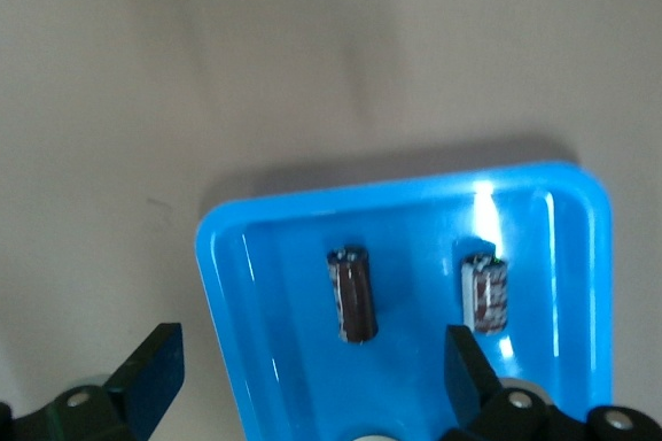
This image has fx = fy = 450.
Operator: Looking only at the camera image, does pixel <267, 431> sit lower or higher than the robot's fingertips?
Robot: Lower.
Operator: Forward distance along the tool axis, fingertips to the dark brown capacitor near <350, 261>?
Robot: 0.126m.
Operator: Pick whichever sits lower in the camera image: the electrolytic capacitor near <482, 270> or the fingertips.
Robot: The fingertips.
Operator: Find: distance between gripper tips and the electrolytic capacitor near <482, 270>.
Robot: 0.154m.
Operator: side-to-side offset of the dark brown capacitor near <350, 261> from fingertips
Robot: Right by 0.016m.
